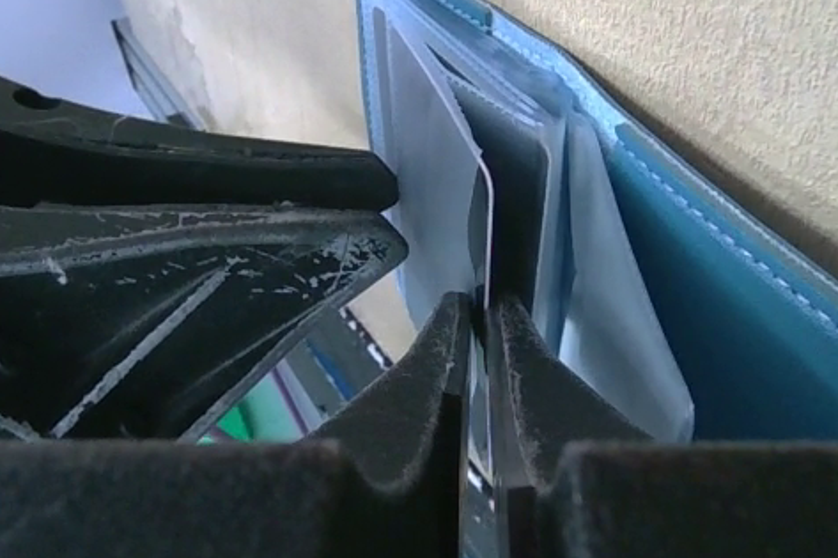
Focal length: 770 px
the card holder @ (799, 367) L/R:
Right.
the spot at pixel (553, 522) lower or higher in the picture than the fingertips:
Lower.
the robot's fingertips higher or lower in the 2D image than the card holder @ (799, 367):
Higher.
